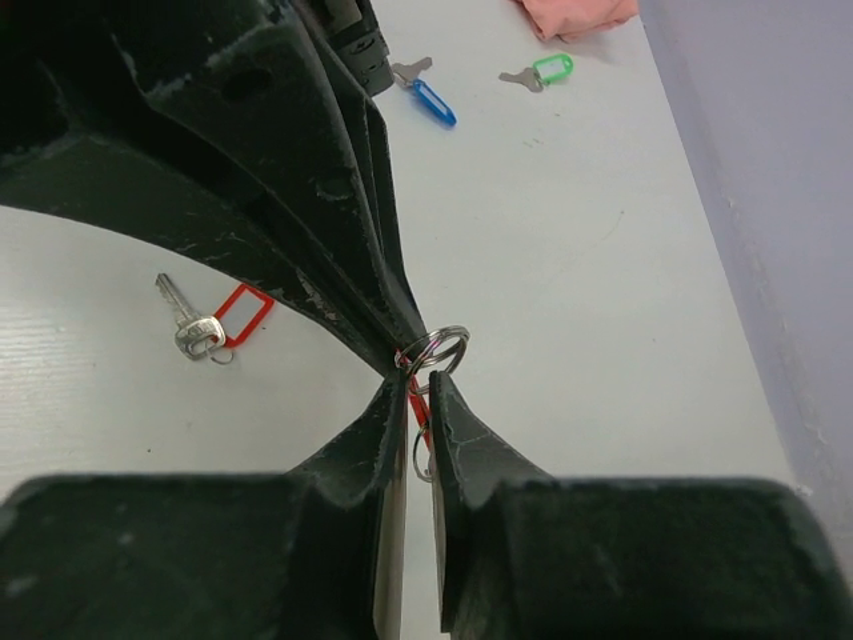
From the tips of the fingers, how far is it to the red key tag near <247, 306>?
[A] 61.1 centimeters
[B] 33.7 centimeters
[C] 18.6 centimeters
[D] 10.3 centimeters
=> [C] 18.6 centimeters
